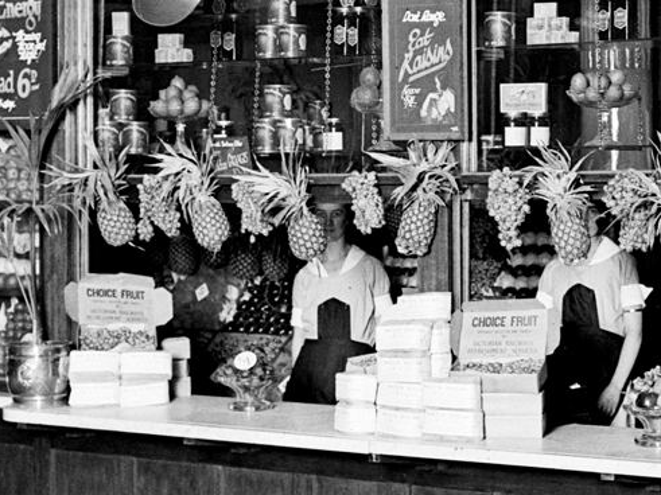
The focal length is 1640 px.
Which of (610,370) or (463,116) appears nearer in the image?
(463,116)

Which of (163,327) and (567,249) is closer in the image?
(567,249)

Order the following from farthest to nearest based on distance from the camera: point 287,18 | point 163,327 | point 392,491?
point 163,327, point 287,18, point 392,491

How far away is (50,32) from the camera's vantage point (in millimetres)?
6277

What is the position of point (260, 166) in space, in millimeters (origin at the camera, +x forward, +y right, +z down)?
(6039, -258, -300)

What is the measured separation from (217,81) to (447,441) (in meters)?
1.98

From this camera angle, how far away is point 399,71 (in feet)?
18.8

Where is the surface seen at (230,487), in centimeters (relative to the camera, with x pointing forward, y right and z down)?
(560, -34, 82)

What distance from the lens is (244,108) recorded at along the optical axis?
643 cm

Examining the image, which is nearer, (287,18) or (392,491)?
(392,491)

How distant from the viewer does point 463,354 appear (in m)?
5.37

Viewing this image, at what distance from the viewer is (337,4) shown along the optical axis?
6.22m

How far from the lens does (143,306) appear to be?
20.2ft

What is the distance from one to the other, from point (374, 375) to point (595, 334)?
4.93ft

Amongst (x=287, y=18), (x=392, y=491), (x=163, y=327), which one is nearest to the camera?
(x=392, y=491)

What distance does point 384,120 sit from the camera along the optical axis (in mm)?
5780

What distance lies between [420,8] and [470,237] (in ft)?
2.74

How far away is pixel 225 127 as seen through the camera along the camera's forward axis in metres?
6.39

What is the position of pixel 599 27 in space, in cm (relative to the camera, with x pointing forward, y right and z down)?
(601, 97, -80)

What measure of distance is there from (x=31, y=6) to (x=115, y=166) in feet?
2.41

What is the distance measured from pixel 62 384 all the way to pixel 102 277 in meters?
0.43

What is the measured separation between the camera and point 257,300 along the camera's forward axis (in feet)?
25.1

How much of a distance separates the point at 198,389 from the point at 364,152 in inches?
83.4
